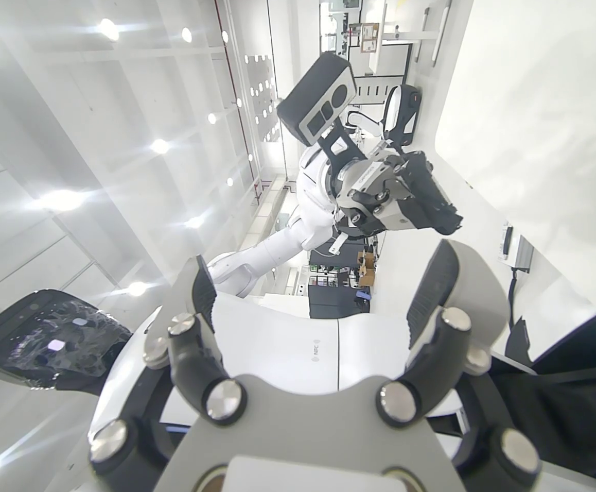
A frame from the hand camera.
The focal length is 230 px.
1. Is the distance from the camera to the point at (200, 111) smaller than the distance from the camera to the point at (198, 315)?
No
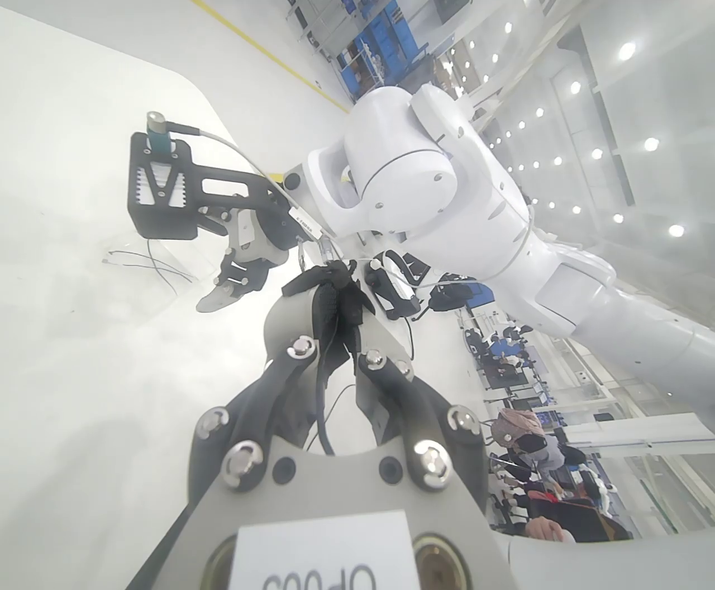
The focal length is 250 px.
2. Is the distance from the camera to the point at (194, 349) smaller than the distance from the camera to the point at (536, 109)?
Yes
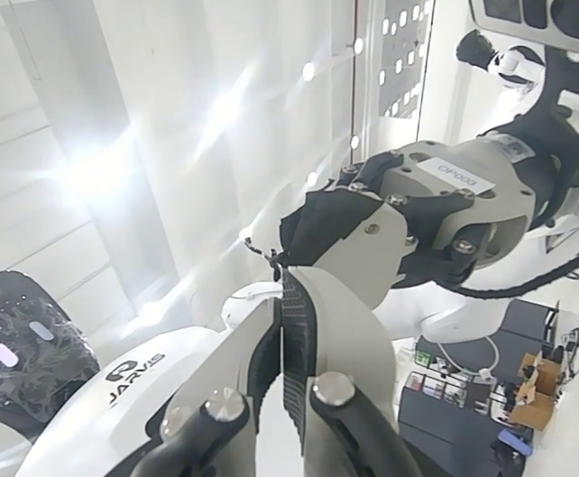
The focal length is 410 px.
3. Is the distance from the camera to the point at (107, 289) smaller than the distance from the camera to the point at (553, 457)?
No
